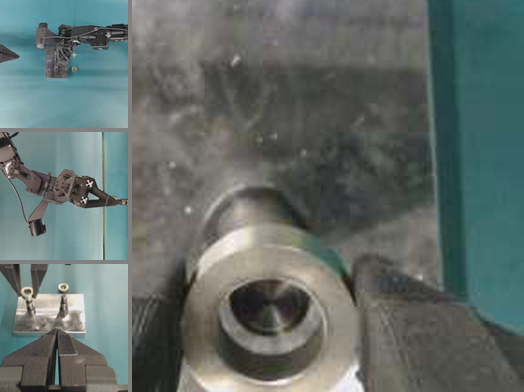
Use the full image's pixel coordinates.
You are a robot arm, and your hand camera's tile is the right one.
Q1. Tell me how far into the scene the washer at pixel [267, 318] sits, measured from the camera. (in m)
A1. It's roughly 0.161 meters from the lens.

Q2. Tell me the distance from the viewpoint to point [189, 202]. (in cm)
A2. Somewhere near 21.7 centimeters.

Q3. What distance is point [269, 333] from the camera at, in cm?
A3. 16.0 centimeters or so.

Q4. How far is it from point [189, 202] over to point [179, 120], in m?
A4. It comes to 0.015 meters.

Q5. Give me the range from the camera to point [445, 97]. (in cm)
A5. About 24.4 centimeters from the camera.

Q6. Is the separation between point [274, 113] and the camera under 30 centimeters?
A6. Yes.

